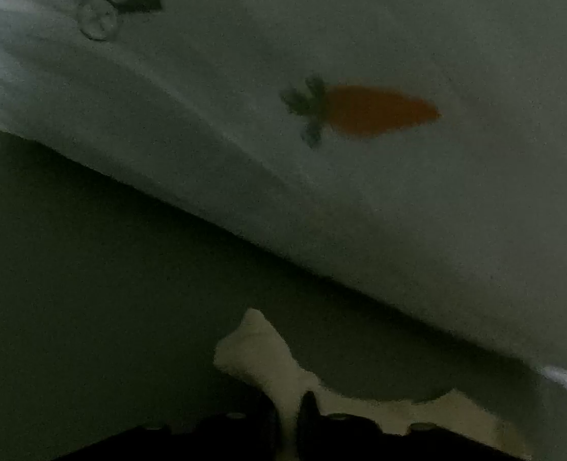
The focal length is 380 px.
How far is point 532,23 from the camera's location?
4.84 inches

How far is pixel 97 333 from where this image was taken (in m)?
0.176

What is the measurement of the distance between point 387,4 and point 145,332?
196 mm

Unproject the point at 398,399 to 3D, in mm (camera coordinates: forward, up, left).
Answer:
(222, -108, -75)

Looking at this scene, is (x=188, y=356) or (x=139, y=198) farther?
(x=139, y=198)

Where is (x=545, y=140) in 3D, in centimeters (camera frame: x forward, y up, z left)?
(16.2, 5.3, -13.6)

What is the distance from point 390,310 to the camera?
27.4cm

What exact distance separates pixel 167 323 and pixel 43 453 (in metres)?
0.098

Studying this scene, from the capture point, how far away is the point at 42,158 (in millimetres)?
232

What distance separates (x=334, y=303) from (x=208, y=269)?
89 millimetres

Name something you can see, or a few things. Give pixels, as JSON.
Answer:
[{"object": "cream cloth", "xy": [258, 351]}, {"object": "white pillow", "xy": [390, 194]}]

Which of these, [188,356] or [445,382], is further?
[445,382]

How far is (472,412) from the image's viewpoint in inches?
8.90

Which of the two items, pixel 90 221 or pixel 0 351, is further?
pixel 90 221

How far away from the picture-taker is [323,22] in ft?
0.479

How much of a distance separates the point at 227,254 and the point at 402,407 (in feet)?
0.494

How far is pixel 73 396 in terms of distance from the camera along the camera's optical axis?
150 millimetres

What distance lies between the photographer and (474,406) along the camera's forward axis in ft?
0.763
